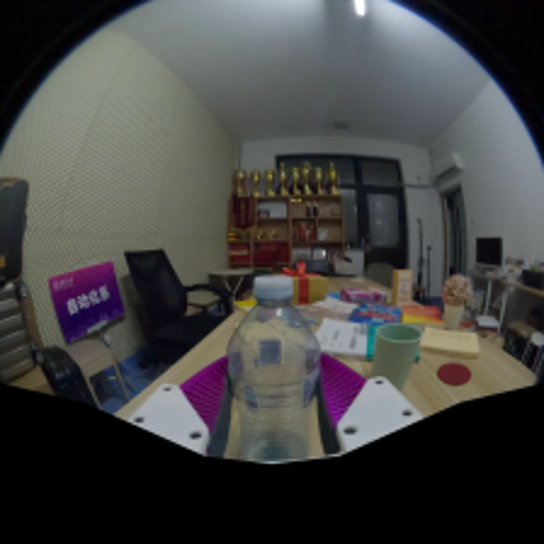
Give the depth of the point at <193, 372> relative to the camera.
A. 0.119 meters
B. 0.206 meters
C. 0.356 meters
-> C
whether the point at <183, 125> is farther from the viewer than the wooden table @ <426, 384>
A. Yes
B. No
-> A
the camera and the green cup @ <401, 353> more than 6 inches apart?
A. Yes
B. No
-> A
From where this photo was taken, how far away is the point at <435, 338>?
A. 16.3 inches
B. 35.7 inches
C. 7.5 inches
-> A
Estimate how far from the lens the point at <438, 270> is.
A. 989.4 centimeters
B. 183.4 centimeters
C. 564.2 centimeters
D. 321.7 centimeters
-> D
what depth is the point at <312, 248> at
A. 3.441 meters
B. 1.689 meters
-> A
